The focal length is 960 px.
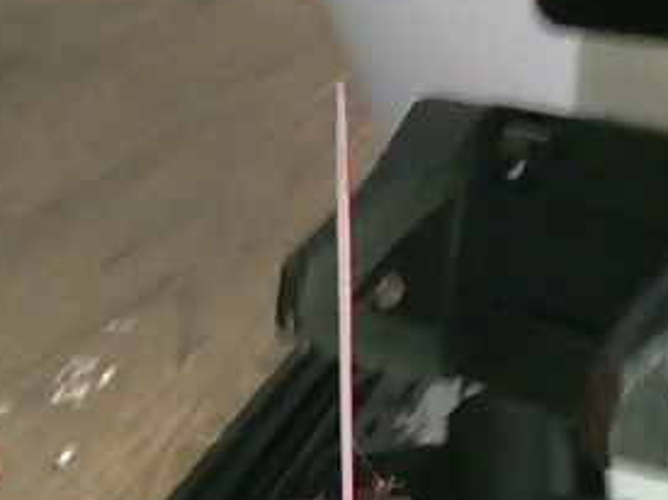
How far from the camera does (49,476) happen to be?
36.6 cm

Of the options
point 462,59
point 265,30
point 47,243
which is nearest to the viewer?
point 47,243

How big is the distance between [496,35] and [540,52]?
0.035 meters

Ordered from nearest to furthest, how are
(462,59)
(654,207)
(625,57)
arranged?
1. (654,207)
2. (625,57)
3. (462,59)

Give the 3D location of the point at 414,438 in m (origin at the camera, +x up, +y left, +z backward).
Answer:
(-0.116, -0.050, -0.597)

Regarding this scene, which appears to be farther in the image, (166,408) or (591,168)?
(166,408)

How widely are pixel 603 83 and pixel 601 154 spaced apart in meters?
0.031

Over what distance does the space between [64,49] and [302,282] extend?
29.8 centimetres

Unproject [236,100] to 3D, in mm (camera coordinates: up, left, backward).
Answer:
(86, 56, -547)

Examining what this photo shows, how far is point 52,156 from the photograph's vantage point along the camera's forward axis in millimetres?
406

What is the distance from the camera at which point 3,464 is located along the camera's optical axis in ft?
1.147

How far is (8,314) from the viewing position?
367 mm

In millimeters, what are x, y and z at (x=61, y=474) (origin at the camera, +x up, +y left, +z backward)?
(-86, 105, -372)

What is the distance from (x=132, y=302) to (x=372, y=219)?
26.7 centimetres

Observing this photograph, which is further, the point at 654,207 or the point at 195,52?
the point at 195,52

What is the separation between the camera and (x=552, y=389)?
0.215 metres

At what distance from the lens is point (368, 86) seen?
71.8 cm

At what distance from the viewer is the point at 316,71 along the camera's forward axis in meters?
0.645

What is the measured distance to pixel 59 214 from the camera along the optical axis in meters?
0.403

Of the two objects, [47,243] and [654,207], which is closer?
[654,207]

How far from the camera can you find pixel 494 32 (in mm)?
710

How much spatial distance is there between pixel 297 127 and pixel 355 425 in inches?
7.53

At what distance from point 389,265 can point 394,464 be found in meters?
0.297
